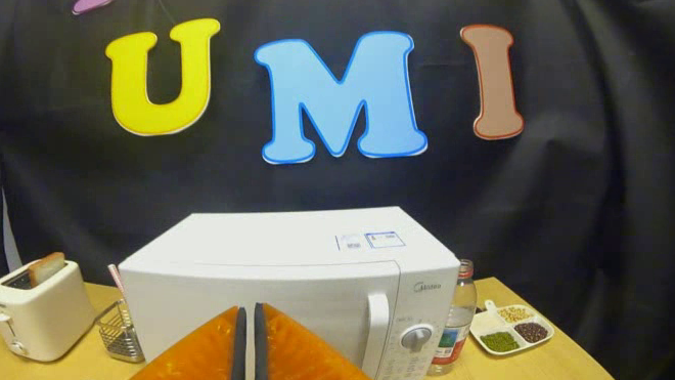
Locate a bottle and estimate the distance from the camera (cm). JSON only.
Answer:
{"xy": [457, 326], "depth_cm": 37.9}

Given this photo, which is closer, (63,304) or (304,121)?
(63,304)

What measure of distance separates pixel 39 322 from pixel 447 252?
577 millimetres

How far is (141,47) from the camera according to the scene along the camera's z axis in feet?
2.019

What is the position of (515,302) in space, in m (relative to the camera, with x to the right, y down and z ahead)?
(0.390, 0.264, 0.594)

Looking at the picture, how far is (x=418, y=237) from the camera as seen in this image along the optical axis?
1.408 feet

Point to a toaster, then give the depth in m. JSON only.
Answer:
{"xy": [36, 308], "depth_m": 0.314}

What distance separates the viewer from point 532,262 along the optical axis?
0.721 m

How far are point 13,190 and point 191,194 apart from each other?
588 millimetres

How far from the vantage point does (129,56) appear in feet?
2.020

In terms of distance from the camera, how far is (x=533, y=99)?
0.665m

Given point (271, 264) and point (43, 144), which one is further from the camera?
point (43, 144)

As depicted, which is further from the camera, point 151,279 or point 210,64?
point 210,64

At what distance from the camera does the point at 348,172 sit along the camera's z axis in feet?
2.206

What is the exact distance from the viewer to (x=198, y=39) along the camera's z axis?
0.623 metres

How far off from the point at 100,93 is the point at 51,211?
1.291 ft

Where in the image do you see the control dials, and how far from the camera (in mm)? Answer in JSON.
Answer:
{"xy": [415, 336], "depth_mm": 351}

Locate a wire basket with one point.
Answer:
(121, 331)

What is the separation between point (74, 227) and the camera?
661 millimetres

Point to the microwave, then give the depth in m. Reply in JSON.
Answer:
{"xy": [295, 289], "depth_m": 0.329}

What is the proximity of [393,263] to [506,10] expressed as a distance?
74.8cm

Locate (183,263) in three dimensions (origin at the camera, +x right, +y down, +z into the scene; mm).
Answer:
(-165, 96, 333)
